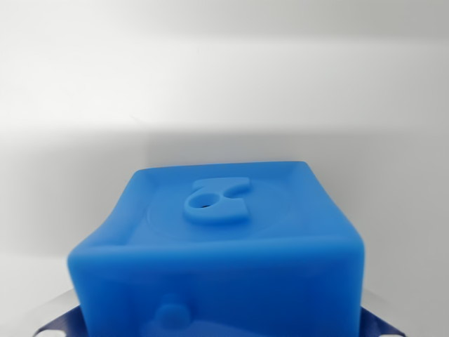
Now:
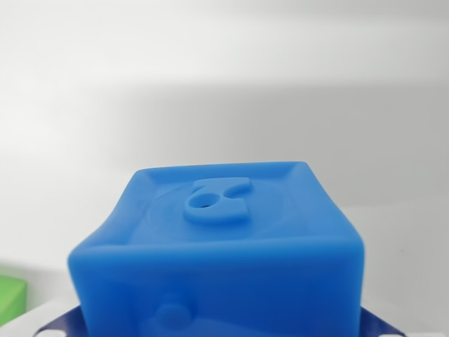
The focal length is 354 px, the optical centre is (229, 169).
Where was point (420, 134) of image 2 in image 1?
out of view
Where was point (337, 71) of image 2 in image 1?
[402, 64]
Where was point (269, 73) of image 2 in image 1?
[292, 67]
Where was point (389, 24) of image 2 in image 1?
out of view
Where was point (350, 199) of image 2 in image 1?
[412, 260]
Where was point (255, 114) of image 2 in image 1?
[268, 133]
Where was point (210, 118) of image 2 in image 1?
[196, 139]
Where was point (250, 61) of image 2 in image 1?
[261, 48]
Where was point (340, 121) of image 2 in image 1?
[402, 144]
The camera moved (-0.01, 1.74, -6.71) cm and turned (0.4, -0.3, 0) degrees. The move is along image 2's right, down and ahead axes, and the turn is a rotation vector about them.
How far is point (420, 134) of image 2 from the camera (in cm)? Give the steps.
Match in image 1: out of view, so can't triangulate
Depth by eye ≈ 18.5 cm
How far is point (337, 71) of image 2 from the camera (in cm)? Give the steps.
Match in image 1: (402, 64)
Lens distortion: small
Without the rotation = (402, 64) rotated by (-0.4, 0.3, 0) degrees = (404, 66)
Disparity in x = 404 - 337 = 67 px
Pixels from centre = 404 - 229 = 175 px
Depth = (focal length · move right - pixels from centre · move ahead) / disparity = (354 · (-0.01) - 175 · (-6.71)) / 67 = (-3.54 - (-1174.25)) / 67 = 1170.71 / 67 = 17.5 cm
